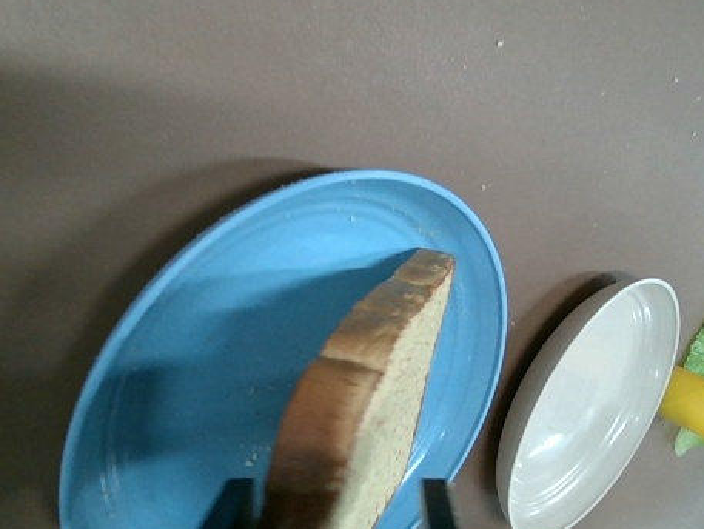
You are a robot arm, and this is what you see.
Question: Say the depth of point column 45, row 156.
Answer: Roughly 16.6 centimetres

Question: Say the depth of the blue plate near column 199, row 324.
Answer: Roughly 20.2 centimetres

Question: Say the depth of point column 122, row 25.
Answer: Roughly 16.8 centimetres

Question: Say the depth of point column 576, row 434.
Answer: Roughly 44.1 centimetres

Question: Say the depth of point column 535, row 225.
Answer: Roughly 32.3 centimetres

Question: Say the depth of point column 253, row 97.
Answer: Roughly 19.8 centimetres

